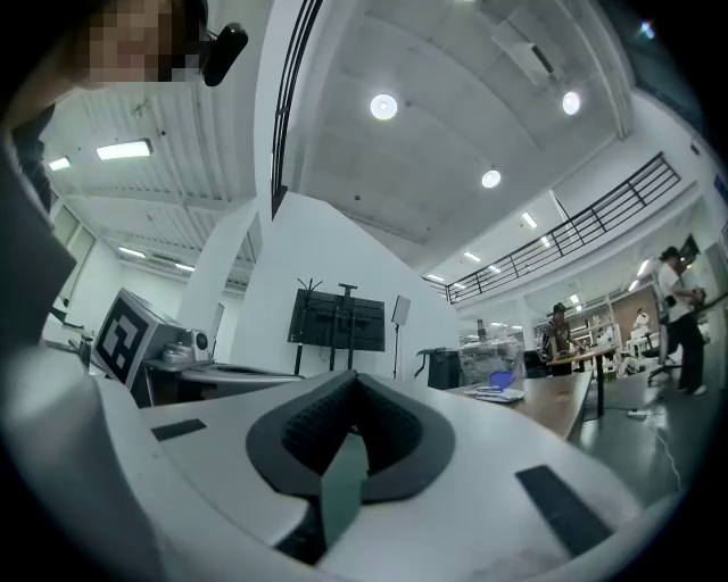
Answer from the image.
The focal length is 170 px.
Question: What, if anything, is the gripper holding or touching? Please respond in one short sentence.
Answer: The gripper has a flat, greenish-grey piece between its dark, textured jaws.

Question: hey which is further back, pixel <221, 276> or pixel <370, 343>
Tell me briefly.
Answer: I'd go with pixel <370, 343>.

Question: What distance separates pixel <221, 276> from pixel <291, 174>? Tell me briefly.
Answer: Roughly 11.2 feet in a straight line.

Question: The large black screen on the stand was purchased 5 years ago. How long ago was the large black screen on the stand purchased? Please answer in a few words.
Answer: 5 years ago

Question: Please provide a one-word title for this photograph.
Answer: Workshop

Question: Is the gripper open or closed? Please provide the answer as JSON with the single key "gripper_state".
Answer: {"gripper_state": "closed"}

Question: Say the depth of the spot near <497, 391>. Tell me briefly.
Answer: Somewhere near 1.5 feet.

